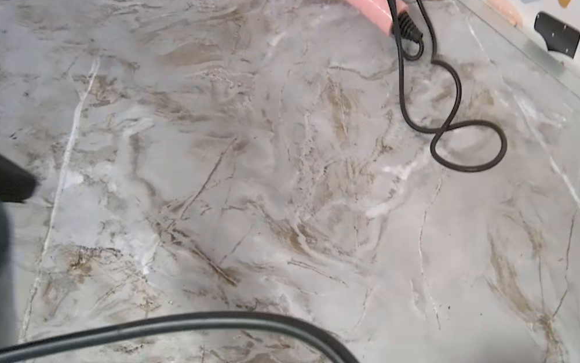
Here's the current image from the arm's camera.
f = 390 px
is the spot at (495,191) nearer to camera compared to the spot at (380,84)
Yes.
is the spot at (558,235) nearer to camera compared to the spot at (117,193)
Yes.
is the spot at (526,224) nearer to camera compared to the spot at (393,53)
Yes.
